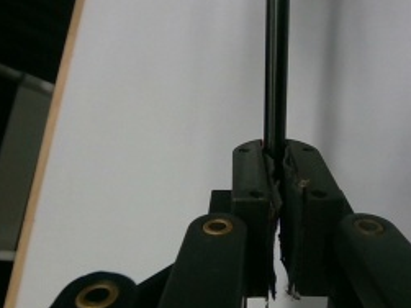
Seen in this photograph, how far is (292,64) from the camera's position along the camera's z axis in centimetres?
17.8

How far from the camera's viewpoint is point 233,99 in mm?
205

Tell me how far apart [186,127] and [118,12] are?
205mm

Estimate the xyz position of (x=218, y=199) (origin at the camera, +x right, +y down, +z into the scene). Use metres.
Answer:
(0.004, 0.011, 0.091)

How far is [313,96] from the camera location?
0.16 m

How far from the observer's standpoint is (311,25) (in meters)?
0.17

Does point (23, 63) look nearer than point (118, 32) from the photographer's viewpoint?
No

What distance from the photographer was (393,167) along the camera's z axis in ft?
0.41

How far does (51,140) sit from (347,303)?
0.43 meters

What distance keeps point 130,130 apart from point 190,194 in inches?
4.06

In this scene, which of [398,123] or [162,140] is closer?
[398,123]

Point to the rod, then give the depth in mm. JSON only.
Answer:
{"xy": [277, 53], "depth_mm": 98}

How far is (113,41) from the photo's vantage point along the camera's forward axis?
36.6cm

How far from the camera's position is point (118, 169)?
0.951ft

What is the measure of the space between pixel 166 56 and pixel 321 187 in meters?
0.22

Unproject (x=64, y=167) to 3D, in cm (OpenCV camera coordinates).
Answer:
(-14.4, 1.5, 38.1)

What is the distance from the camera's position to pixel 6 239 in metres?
1.64

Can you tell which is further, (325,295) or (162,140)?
(162,140)
